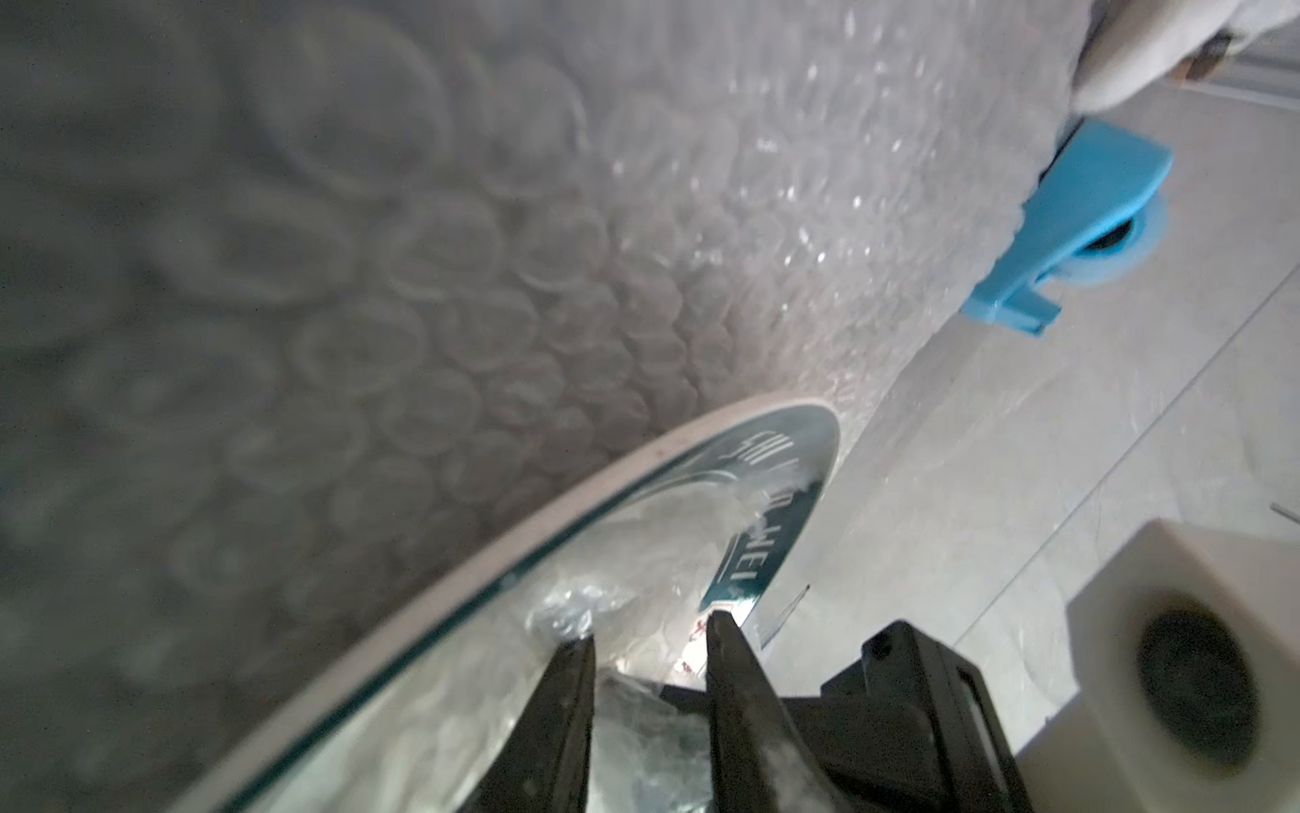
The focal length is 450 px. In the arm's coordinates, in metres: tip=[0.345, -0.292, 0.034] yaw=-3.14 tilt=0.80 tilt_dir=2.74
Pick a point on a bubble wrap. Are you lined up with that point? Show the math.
Bubble wrap: at (403, 249)
Spot straight below the gripper: (623, 621)
Error right in the picture ≈ -0.014 m
Error up in the picture ≈ 0.083 m
Picture right, in the arm's axes = (cos(yaw), sin(yaw)) = (cos(-3.14), sin(-3.14)) = (-1.000, -0.002)
Picture up, in the arm's axes = (-sin(yaw), cos(yaw)) = (0.002, -1.000)
Move = error right × picture right + error up × picture up = -0.014 × (-1.000, -0.002) + 0.083 × (0.002, -1.000) = (0.014, -0.083) m
New position = tip + move = (0.345, -0.292) + (0.014, -0.083) = (0.359, -0.375) m
Distance to move = √(0.014² + (-0.083)²) = 0.084 m
Lined up (within 0.02 m)? 0.084 ≥ 0.02, so no
